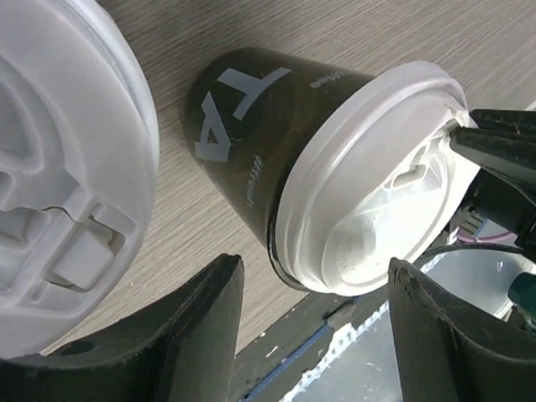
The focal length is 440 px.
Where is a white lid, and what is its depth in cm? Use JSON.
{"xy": [373, 189], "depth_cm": 12.0}
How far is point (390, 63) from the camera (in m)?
0.28
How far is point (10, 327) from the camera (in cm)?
8.5
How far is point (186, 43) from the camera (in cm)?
18.7
